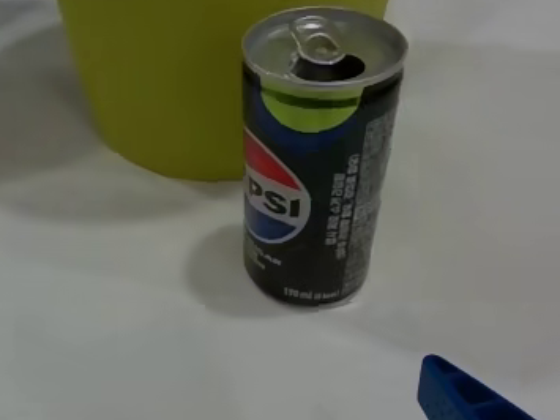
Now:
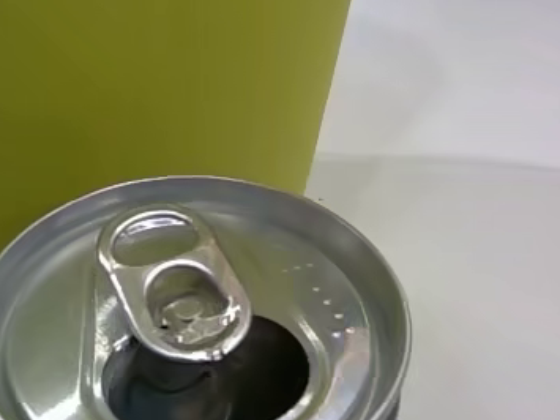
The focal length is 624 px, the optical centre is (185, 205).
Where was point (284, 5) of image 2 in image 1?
out of view
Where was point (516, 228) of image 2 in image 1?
[544, 96]
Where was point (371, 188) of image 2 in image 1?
[441, 65]
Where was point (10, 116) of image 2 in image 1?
out of view
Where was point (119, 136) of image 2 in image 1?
out of view
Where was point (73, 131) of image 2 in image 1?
out of view
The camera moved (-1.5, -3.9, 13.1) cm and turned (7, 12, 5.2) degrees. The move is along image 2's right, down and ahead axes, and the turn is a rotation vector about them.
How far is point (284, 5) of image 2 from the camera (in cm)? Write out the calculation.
Match in image 1: out of view, so can't triangulate
Depth by eye ≈ 11.9 cm
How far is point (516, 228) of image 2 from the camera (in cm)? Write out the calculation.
Match in image 1: (544, 96)
Lens distortion: small
Without the rotation = (544, 96) rotated by (-7, -12, -5.2) degrees = (376, 156)
Shift in x = 376 − 516 = -140 px
Pixels from centre = 376 − 185 = 191 px
Depth = (focal length × move right − pixels from centre × move ahead) ÷ shift = (624 × (-1.5) − 191 × 13.1) ÷ (-140) = (-936 − 2502.1) ÷ (-140) = -3438.1 ÷ (-140) = 24.6 cm
